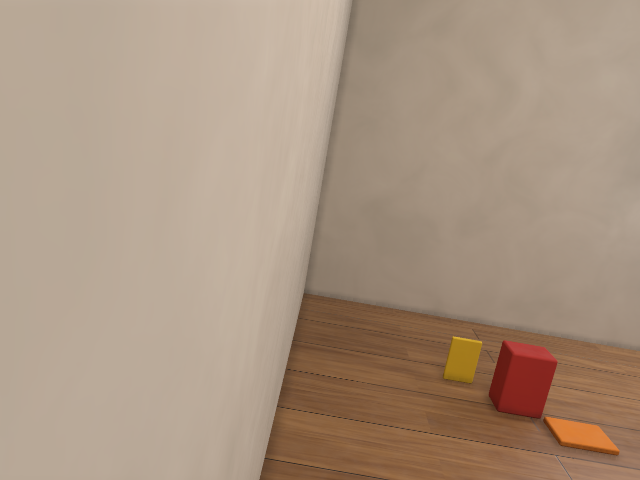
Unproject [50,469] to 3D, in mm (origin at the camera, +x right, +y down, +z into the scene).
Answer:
(-73, 62, 132)

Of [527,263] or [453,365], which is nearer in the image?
[453,365]

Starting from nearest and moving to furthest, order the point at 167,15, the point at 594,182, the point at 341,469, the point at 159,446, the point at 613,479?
the point at 167,15 → the point at 159,446 → the point at 341,469 → the point at 613,479 → the point at 594,182

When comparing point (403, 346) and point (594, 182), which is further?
point (594, 182)

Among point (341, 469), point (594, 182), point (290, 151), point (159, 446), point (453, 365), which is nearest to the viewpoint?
point (159, 446)

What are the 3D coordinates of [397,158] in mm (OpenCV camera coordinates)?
(436, -458, 2735)

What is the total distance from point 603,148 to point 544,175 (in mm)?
338

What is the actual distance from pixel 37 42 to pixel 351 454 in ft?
5.300

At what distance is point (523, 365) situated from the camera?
1.890 metres

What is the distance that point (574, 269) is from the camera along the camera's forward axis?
282.9 centimetres

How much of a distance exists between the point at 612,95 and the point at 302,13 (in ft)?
8.808

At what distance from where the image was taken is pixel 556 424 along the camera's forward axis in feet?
6.153

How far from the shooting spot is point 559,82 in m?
2.610

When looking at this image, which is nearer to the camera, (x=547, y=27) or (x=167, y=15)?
(x=167, y=15)

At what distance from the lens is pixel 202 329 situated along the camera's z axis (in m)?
0.293

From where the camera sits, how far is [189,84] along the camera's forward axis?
0.192 m

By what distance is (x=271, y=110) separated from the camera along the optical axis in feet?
1.367

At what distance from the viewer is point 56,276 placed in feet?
0.389

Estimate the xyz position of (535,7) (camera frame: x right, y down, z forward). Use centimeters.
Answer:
(112.3, -121.1, 253.6)

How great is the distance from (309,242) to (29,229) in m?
2.212

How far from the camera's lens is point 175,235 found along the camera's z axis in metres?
0.208

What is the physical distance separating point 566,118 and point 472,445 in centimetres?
186.2

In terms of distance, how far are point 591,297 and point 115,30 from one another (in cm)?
321.7
